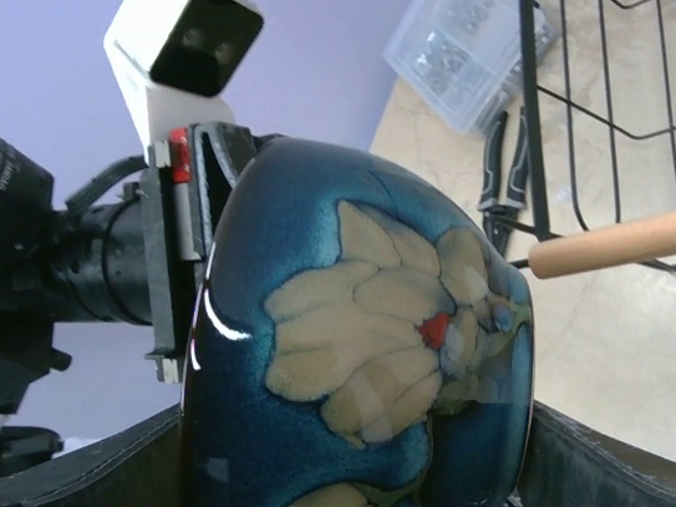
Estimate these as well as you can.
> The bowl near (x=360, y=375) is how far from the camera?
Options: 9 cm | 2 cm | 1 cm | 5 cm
9 cm
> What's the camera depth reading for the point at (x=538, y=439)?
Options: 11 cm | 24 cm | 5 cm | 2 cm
11 cm
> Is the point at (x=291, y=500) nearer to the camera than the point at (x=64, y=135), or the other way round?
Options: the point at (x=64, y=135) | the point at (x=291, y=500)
the point at (x=291, y=500)
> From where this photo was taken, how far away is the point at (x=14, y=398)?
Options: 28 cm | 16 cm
28 cm
